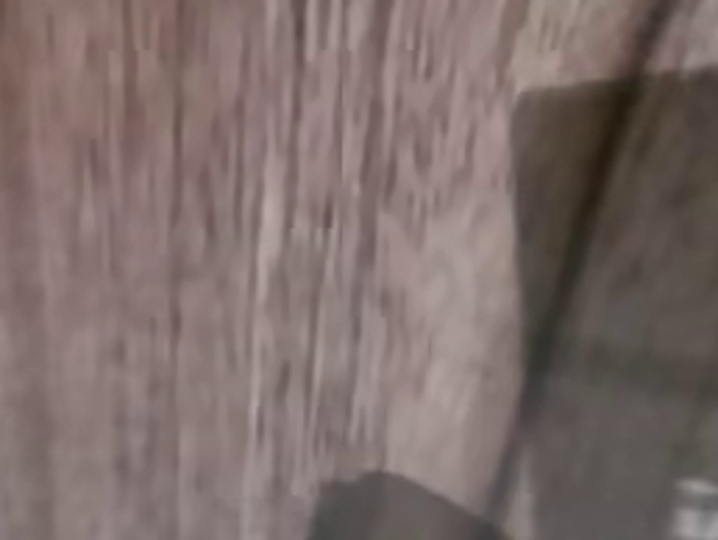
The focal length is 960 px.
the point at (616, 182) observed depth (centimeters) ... 11
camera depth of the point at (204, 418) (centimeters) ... 14
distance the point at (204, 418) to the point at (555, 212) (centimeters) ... 6
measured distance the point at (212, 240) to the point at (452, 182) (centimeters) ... 3
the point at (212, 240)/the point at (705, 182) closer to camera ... point at (705, 182)
